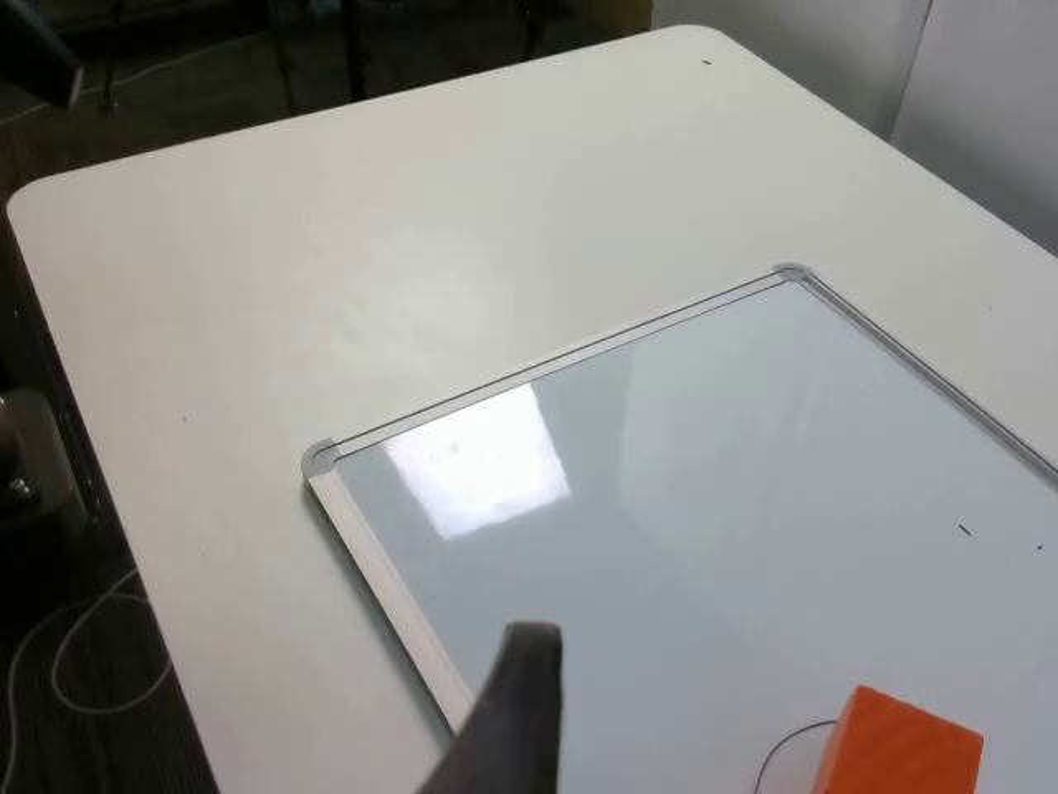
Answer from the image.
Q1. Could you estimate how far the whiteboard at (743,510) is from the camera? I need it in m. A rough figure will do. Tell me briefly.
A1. Depth: 0.58 m.

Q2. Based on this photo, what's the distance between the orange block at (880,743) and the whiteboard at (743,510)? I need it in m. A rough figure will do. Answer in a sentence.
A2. The distance is about 0.22 m.

